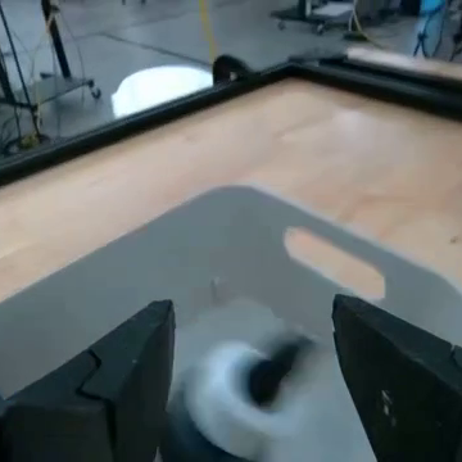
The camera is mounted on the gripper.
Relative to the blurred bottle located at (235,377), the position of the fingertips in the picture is higher.
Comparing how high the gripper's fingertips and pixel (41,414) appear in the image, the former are higher.
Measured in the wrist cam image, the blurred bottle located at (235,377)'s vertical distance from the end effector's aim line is 5 centimetres down.
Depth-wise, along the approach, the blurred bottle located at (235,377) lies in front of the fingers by 4 centimetres.
